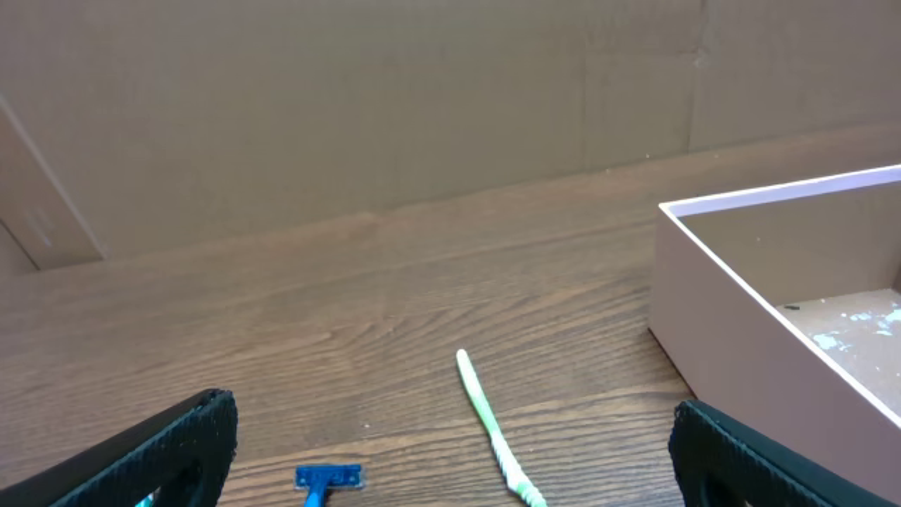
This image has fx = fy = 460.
Question: Alignment to the blue razor near (x=331, y=480), two components please: lateral and vertical. [meters]
Answer: 0.069 meters left, then 0.161 meters down

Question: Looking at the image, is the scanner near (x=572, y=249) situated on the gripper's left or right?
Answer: I can't find the scanner in this picture.

Question: How far across, left or right, is the green toothbrush near (x=493, y=428) from the jaws? [meters]
Answer: 0.026 meters right

